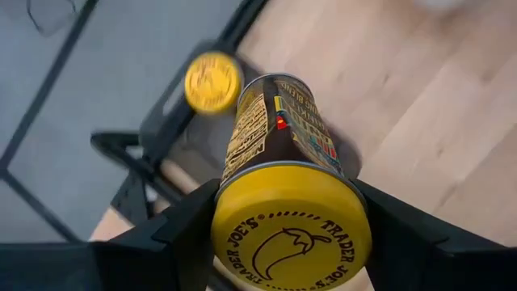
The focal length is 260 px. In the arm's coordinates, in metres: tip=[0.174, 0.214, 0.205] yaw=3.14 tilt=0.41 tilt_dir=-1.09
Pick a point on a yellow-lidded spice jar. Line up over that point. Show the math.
Yellow-lidded spice jar: pixel (278, 138)
Where the gripper would land: (284, 194)
Offset right in the picture ~ 0.001 m
Offset up in the picture ~ 0.022 m
Picture right, in the arm's axes = (cos(yaw), sin(yaw)) = (cos(3.14), sin(3.14)) = (-1.000, 0.002)
Picture up, in the arm's axes = (-sin(yaw), cos(yaw)) = (-0.002, -1.000)
Move = offset right * picture right + offset up * picture up = 0.001 * (-1.000, 0.002) + 0.022 * (-0.002, -1.000) = (-0.001, -0.022) m
Target = tip + move = (0.174, 0.214) + (-0.001, -0.022) = (0.173, 0.192) m
Length of the move = sqrt((-0.001)**2 + (-0.022)**2) = 0.022 m
Lined up before the move (within 0.02 m)? 0.022 >= 0.02, so no
